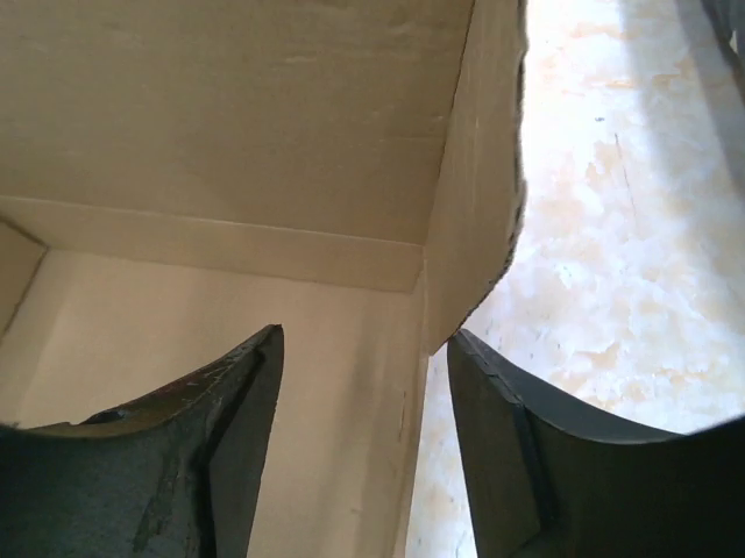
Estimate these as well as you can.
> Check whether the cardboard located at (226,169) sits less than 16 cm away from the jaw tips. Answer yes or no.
yes
